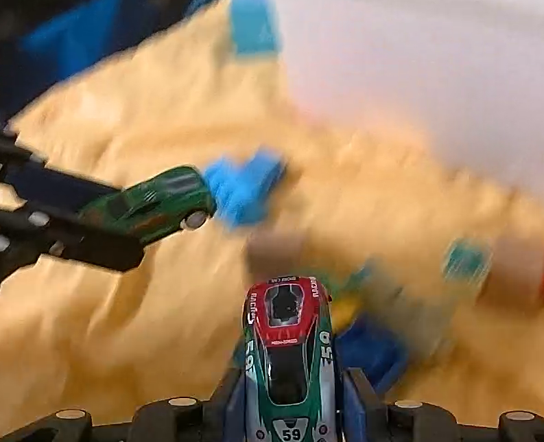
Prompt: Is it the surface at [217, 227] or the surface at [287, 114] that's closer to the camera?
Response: The surface at [217, 227].

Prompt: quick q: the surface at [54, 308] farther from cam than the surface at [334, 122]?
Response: No.

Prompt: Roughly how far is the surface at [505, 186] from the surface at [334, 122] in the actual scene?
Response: 5.3 in.

